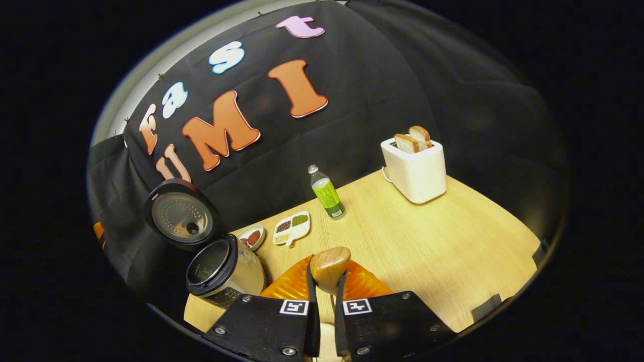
Tell me the distance between the camera and the spot at pixel [308, 196]. (Unit: mm) Answer: 774 millimeters
Tell me the distance between the camera and the spot at pixel [417, 200]. (Unit: mm) Answer: 380 millimeters
Tell me the distance between the camera and the spot at pixel [374, 267]. (Unit: mm) Answer: 293 millimeters
